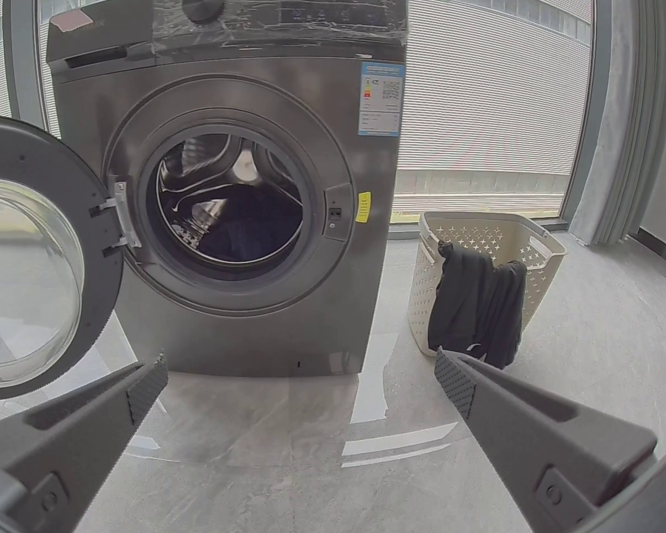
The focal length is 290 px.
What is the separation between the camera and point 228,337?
613 mm

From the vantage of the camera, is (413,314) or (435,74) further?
(435,74)

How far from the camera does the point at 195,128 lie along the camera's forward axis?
0.367 metres

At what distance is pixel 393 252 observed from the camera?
4.231 ft

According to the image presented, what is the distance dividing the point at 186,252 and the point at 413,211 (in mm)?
1150

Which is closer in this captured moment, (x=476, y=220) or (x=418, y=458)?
(x=418, y=458)

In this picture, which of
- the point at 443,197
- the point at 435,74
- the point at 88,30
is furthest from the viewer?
the point at 443,197

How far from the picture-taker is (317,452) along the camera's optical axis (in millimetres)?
580

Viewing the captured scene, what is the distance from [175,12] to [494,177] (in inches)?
62.05

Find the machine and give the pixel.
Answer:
(252,157)

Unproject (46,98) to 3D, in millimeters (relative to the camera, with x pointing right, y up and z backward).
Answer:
(-1283, 707, -753)

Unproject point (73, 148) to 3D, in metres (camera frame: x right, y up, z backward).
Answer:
(-0.440, 0.185, -0.341)

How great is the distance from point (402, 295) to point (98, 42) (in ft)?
3.532

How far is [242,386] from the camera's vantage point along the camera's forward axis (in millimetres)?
694

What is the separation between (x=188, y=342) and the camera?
2.017ft

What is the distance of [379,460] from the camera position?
1.883 ft

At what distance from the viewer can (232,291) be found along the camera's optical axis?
548 millimetres

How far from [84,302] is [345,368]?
59.4 cm
